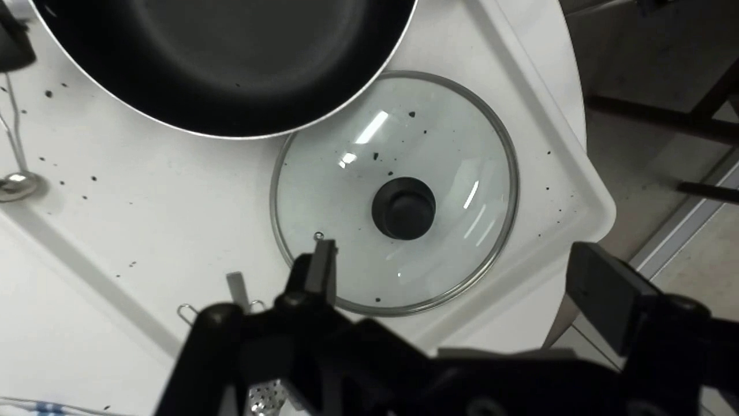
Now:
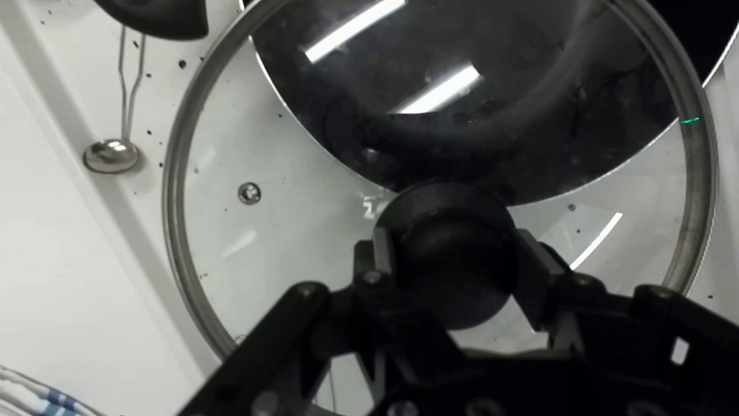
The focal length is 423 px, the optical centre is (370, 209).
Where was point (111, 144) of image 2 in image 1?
[11, 178]
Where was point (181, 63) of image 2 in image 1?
[48, 94]
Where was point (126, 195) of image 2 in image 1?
[41, 216]
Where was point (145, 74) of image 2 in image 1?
[20, 111]
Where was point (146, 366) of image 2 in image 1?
[112, 357]
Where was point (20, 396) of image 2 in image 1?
[10, 413]
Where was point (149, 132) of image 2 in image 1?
[41, 158]
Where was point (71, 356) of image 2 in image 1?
[45, 369]
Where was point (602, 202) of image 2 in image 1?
[437, 109]
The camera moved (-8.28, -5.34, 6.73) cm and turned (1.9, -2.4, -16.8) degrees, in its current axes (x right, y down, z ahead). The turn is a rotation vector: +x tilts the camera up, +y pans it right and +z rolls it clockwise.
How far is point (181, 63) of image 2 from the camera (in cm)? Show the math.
In image 1: (48, 94)
Lens distortion: small
Without the rotation = (48, 94) rotated by (-1.9, 2.4, 16.8) degrees = (121, 30)
Shift in x = 121 - 181 = -60 px
Pixels from centre = 121 - 370 = -249 px
Depth = (focal length × move right - pixels from centre × move ahead) / shift = (423 × (-8.28) - (-249) × 6.73) / (-60) = (-3502.44 - (-1675.77)) / (-60) = -1826.67 / (-60) = 30.4 cm
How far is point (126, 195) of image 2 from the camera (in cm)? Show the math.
In image 1: (41, 216)
Lens distortion: small
Without the rotation = (41, 216) rotated by (-1.9, 2.4, 16.8) degrees = (79, 140)
Shift in y = 140 - 195 = -55 px
Pixels from centre = 140 - 209 = -69 px
Depth = (focal length × move down - pixels from centre × move ahead) / shift = (423 × (-5.34) - (-69) × 6.73) / (-55) = (-2258.82 - (-464.37)) / (-55) = -1794.45 / (-55) = 32.6 cm
